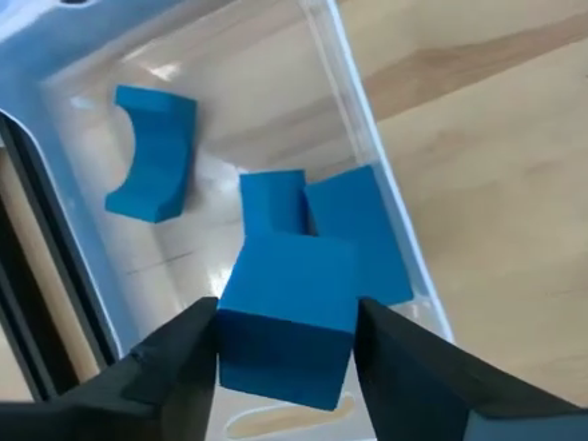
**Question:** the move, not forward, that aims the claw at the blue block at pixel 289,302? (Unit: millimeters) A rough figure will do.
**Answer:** 2mm left; 12mm up

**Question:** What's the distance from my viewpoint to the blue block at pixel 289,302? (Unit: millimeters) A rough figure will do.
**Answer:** 94mm

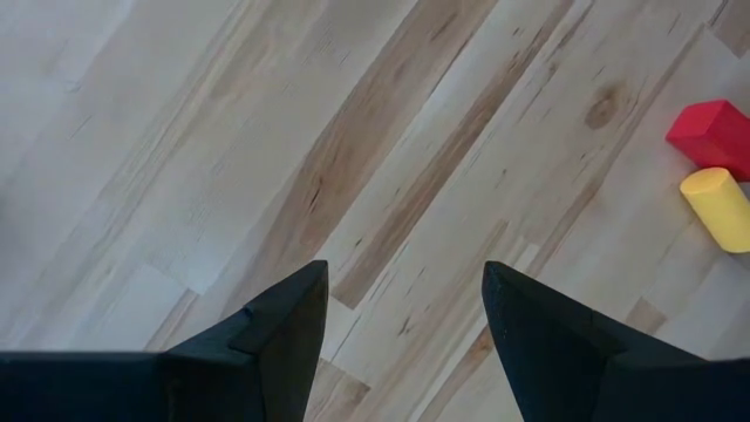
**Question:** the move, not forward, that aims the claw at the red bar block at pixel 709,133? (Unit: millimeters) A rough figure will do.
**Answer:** 218mm right; 20mm up

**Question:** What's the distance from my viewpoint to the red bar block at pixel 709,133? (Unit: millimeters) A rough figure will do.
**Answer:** 258mm

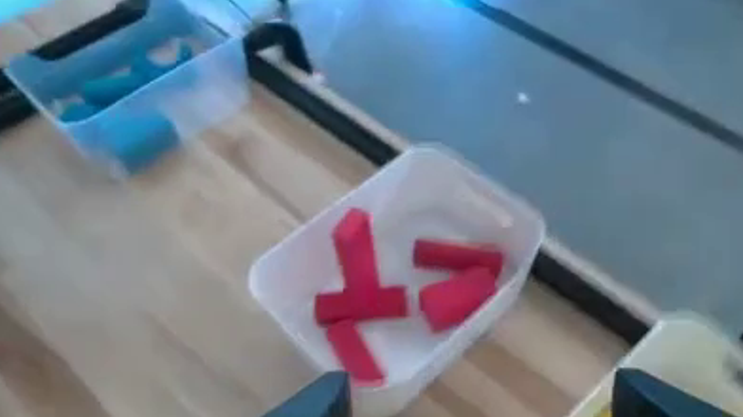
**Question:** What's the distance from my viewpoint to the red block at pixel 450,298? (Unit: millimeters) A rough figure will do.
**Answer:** 488mm

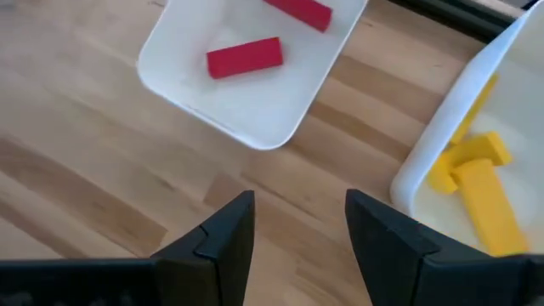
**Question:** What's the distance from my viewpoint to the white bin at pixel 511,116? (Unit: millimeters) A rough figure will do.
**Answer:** 263mm

